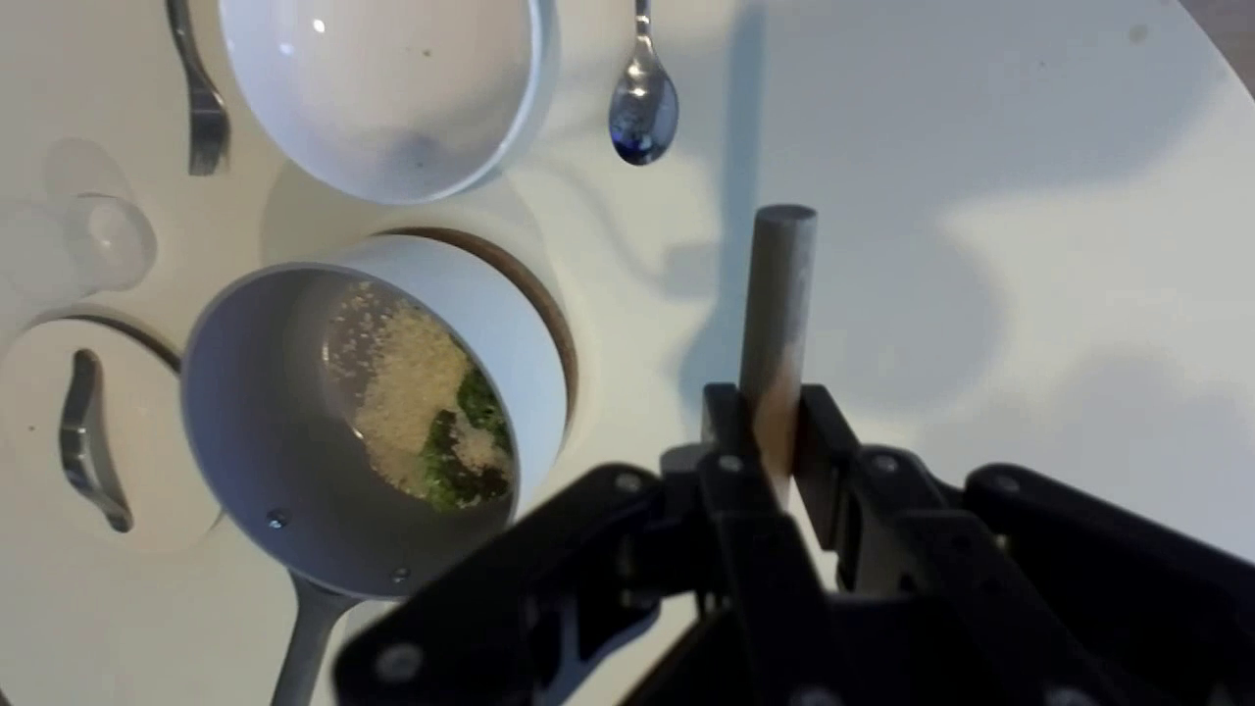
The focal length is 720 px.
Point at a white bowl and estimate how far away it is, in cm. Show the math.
Position in the image: (389, 84)
Edges: (247, 101), (537, 101)
Apparent size = 537 - 247 = 290 px
True size ≈ 16.4 cm
Depth = focal length · true size / apparent size = 720 · 16.4 / 290 = 40.7 cm
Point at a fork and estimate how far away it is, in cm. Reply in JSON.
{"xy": [211, 126], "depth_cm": 46.5}
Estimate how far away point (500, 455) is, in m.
0.45
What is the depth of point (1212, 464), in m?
0.42
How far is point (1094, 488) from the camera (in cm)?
43.4
